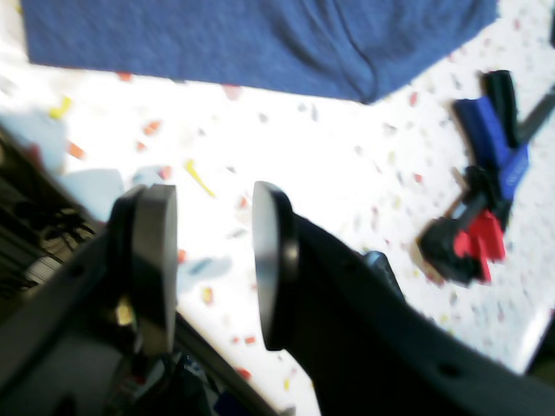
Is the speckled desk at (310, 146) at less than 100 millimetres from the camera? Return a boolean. False
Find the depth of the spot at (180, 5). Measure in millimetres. 197 millimetres.
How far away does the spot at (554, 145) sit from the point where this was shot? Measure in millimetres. 529 millimetres.
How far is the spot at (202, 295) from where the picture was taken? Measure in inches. 9.0 inches.
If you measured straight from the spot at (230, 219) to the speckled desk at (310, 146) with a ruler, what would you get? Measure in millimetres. 78 millimetres.
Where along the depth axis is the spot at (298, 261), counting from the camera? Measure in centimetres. 8.9 centimetres.
